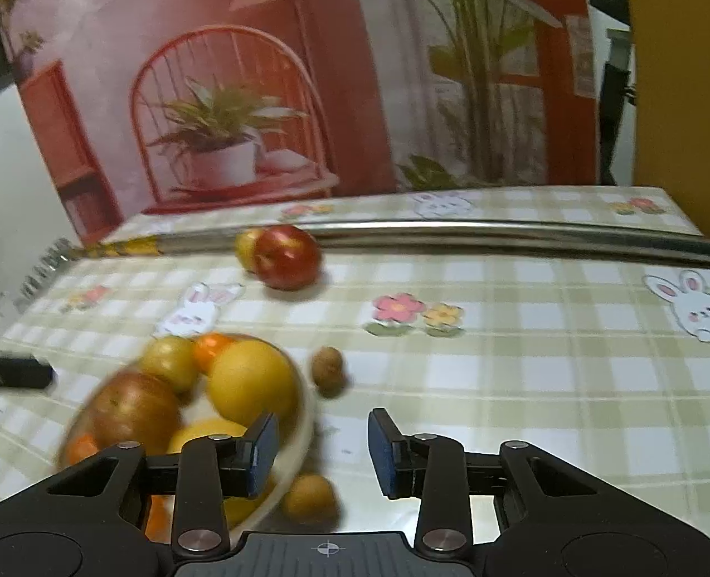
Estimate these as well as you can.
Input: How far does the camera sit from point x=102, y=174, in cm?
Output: 87.1 cm or so.
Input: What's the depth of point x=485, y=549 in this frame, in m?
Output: 0.054 m from the camera.
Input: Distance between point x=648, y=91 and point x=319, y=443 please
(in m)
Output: Approximately 0.630 m.
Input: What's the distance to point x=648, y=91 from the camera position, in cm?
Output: About 44.6 cm.
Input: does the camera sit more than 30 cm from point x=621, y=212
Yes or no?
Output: Yes.
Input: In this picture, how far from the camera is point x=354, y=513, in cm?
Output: Roughly 21.5 cm.
